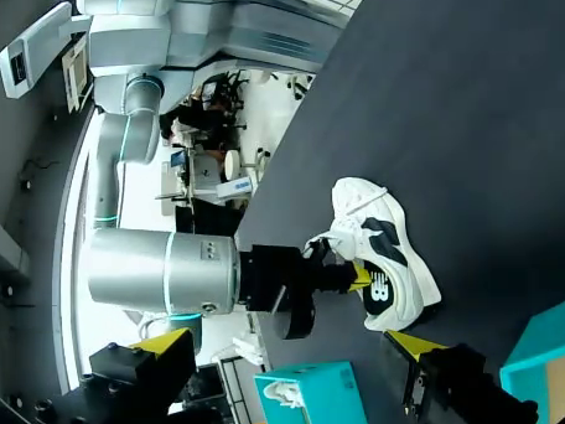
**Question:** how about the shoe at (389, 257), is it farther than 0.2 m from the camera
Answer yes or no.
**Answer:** yes

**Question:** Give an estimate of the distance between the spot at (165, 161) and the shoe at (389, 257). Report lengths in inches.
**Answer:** 171.1 in

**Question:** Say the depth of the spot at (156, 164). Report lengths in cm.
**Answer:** 396.0 cm

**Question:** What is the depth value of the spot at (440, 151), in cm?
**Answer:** 33.3 cm

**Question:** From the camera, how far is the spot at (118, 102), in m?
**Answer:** 0.685 m

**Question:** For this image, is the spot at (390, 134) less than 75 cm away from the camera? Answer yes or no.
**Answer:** yes

